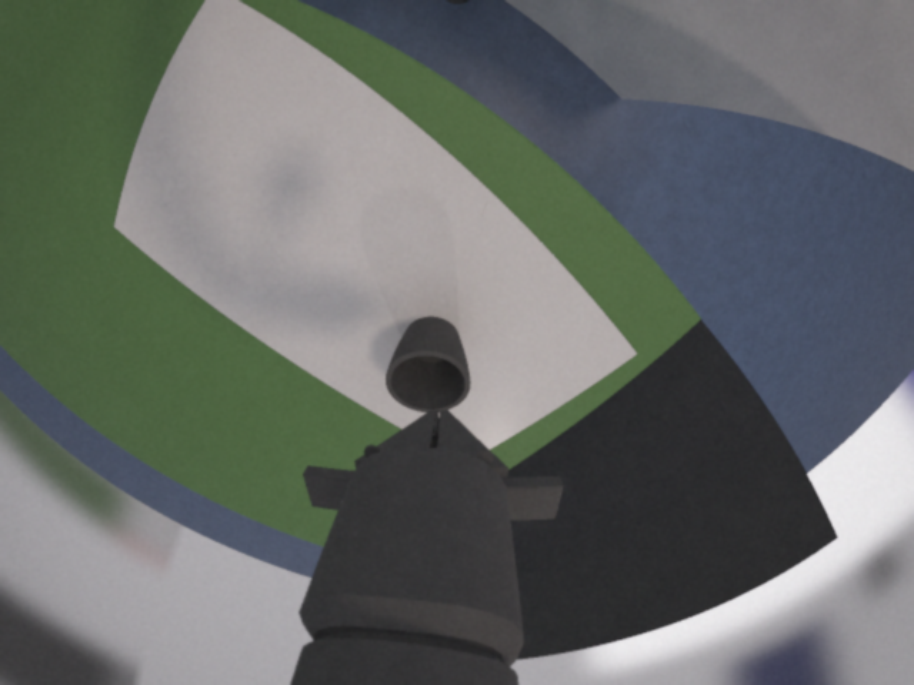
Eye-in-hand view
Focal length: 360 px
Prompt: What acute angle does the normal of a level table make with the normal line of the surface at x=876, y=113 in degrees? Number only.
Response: 90

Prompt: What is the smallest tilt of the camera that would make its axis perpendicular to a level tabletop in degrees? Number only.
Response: 37

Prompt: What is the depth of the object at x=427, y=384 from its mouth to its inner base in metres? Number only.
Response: 0.055

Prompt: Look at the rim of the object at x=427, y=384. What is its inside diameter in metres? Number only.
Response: 0.061

